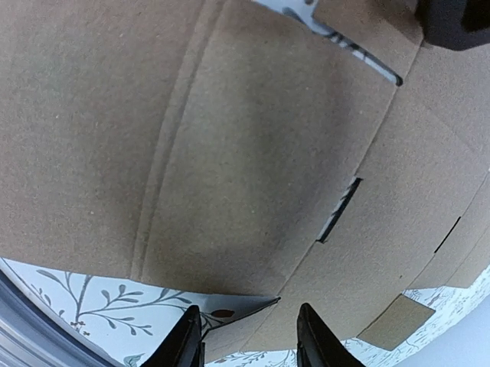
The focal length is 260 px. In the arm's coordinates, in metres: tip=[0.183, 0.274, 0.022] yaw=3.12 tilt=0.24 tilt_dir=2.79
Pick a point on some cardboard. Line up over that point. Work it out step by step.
Cardboard: at (187, 139)
Where the gripper would land: (241, 290)
Gap right in the image ≈ -0.013 m
Gap up in the image ≈ 0.069 m
Image right, in the arm's axes = (cos(yaw), sin(yaw)) = (cos(3.12), sin(3.12)) = (-1.000, 0.022)
Image up, in the arm's axes = (-sin(yaw), cos(yaw)) = (-0.022, -1.000)
Move = gap right × image right + gap up × image up = -0.013 × (-1.000, 0.022) + 0.069 × (-0.022, -1.000) = (0.011, -0.069) m
Goal = tip + move = (0.183, 0.274) + (0.011, -0.069) = (0.194, 0.205) m
Length of the move = √(0.011² + (-0.069)²) = 0.070 m
Lined up to begin with (within 0.02 m)? 0.070 ≥ 0.02, so no
